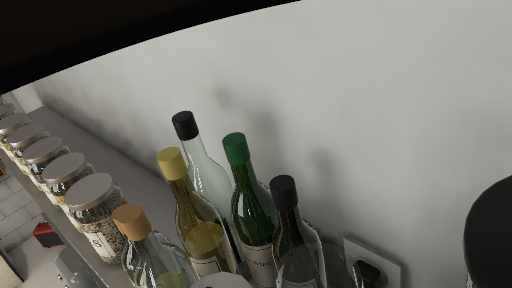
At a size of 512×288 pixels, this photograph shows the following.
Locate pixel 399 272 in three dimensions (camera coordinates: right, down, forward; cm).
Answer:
(17.8, 15.9, 46.2)

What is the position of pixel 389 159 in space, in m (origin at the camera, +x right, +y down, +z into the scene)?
(0.138, 0.016, 0.385)

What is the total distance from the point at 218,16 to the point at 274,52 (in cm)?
41.0

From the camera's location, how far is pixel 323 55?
37.1 cm

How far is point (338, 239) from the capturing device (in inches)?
21.18

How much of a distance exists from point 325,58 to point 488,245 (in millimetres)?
225

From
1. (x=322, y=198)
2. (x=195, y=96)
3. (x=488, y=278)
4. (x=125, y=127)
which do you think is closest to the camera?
(x=488, y=278)

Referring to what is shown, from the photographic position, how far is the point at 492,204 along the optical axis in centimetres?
22.8

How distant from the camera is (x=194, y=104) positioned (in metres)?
0.621

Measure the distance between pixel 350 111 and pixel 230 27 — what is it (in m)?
0.177

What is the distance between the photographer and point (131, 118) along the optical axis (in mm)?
886

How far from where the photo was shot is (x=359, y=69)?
35.0cm

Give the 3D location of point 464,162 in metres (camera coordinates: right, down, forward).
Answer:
(0.182, 0.016, 0.326)

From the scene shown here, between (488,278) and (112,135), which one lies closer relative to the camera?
(488,278)

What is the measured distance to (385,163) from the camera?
15.43 inches

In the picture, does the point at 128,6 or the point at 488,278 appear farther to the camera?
the point at 488,278

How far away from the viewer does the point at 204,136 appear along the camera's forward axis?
66.2cm

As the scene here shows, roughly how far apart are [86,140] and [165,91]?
0.708 m

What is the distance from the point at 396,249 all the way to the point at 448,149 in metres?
0.178

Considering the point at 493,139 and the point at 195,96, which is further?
the point at 195,96

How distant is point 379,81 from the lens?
34.1 cm

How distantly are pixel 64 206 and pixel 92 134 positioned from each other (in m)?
0.496

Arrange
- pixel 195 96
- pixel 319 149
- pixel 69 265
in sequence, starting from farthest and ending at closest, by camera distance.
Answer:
pixel 69 265, pixel 195 96, pixel 319 149
